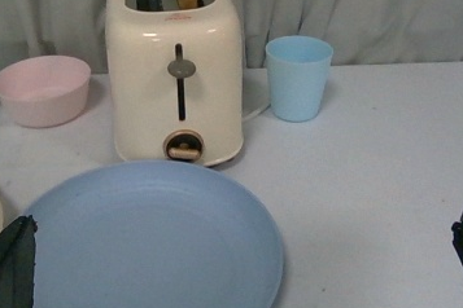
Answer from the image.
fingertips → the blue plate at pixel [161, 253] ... 355 mm
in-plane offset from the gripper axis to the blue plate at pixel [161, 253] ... 28 mm left, 260 mm down
